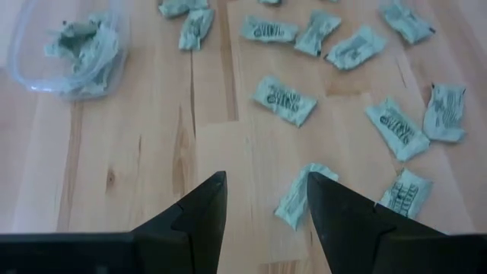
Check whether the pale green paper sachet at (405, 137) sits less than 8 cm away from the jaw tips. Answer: nope
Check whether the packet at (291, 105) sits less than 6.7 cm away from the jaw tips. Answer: nope
